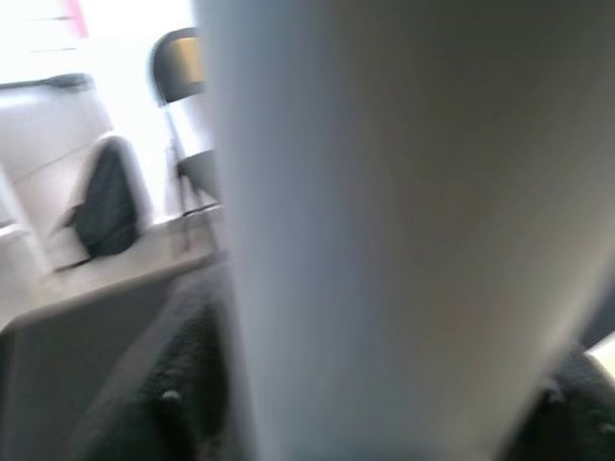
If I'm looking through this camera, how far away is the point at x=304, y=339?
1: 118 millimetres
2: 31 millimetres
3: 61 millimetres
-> 3
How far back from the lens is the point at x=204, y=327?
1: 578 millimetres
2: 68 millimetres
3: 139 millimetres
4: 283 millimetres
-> 2
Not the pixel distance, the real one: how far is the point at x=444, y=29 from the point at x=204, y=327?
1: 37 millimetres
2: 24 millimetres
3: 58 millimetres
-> 3
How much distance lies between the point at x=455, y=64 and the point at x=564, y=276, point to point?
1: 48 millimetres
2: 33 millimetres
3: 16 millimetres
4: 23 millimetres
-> 2
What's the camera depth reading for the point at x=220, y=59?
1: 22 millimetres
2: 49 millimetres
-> 2
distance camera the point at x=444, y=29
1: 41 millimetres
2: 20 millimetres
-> 1
